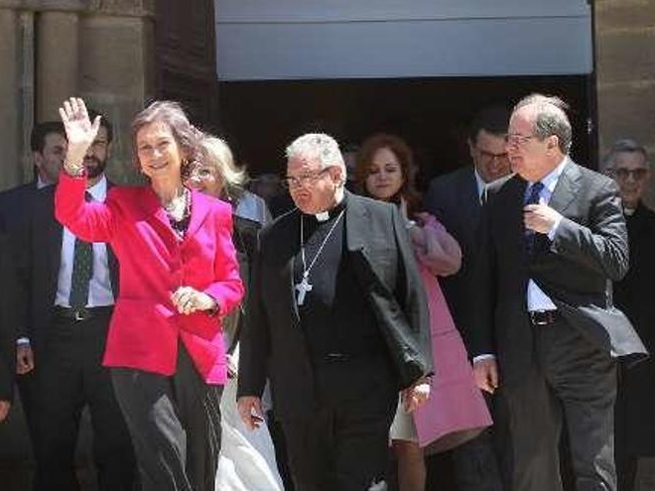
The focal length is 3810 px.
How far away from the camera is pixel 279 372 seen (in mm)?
13046

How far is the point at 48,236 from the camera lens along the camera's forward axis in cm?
1590

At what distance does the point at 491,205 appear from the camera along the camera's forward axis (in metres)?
13.4

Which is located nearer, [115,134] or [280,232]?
[280,232]

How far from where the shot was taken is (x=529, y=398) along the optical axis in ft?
42.7

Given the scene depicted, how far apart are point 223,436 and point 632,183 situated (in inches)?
77.1

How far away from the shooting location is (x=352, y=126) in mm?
24143

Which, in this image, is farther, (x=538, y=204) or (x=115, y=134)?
(x=115, y=134)

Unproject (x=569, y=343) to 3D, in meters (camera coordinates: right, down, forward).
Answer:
(0.82, 0.33, 12.89)

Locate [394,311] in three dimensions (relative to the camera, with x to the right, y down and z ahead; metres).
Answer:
(0.23, 0.23, 12.92)

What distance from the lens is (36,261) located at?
1593 centimetres

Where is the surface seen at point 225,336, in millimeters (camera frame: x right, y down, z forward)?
(-400, 359, 14989)

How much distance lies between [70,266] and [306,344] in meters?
3.01

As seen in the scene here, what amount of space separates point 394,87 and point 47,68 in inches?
257

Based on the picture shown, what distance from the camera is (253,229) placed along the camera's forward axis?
15740mm

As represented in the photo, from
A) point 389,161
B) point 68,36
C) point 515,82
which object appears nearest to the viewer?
point 389,161

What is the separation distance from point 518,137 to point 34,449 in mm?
3779

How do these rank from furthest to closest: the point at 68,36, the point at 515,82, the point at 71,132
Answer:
the point at 515,82, the point at 68,36, the point at 71,132

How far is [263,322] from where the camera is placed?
13.3m

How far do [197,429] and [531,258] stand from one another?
128 cm

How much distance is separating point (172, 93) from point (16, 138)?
1.37m

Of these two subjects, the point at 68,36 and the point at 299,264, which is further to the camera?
the point at 68,36

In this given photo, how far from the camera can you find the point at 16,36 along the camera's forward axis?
57.6 ft
